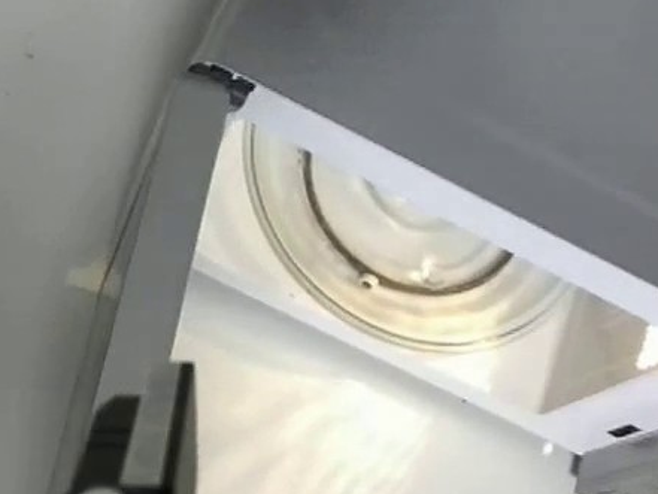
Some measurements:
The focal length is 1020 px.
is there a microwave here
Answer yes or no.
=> Yes
